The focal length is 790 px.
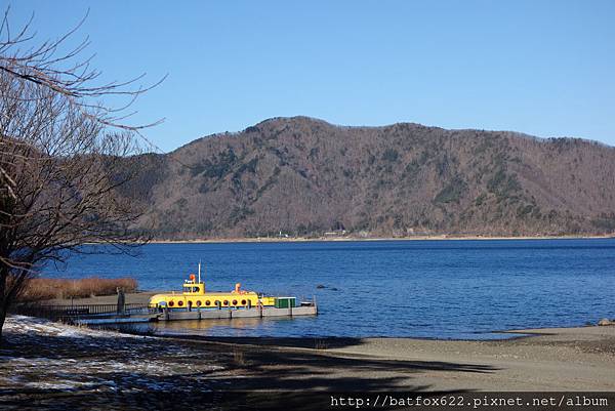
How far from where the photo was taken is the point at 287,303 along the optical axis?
50.7 m

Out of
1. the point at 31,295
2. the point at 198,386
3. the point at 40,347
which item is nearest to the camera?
the point at 198,386

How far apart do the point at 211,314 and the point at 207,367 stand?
98.1 ft

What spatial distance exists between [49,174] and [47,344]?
4661 mm

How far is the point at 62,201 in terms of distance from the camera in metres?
17.2

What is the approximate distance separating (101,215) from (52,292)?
3986 cm

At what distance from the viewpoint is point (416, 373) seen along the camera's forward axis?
18.8m

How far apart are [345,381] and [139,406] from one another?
16.9 feet

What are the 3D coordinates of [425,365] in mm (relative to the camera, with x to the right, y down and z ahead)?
(3292, 4447, 22031)

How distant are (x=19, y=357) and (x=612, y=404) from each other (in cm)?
1198

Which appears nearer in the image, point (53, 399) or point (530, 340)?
point (53, 399)

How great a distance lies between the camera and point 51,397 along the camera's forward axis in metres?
12.8

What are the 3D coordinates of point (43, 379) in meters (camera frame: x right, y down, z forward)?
(-4.68, 3.09, 14.04)

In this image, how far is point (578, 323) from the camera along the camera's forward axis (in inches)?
1876

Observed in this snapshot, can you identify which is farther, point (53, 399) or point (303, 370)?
point (303, 370)

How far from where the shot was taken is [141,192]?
24.8 metres

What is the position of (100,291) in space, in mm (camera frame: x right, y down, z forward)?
(-16864, 7030, 64688)

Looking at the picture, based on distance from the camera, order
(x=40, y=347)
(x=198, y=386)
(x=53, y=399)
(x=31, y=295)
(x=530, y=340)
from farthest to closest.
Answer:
(x=31, y=295) → (x=530, y=340) → (x=40, y=347) → (x=198, y=386) → (x=53, y=399)

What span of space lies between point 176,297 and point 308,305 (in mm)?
8643

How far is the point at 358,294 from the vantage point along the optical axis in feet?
237

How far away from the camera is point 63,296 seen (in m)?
57.8

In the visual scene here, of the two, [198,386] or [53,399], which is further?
[198,386]

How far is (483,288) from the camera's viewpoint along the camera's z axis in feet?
259
